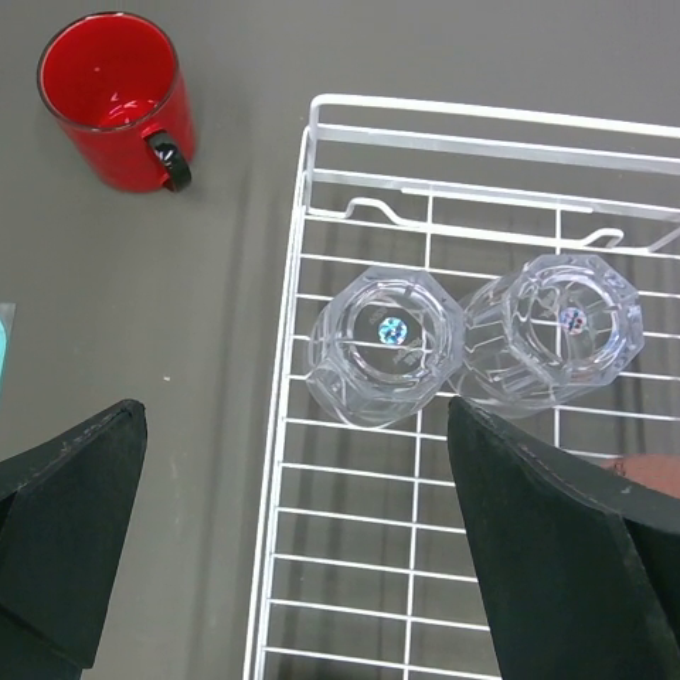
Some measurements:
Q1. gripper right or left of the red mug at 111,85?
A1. right

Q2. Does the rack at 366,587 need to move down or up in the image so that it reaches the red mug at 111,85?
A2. up

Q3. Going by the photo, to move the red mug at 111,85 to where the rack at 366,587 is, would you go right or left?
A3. right

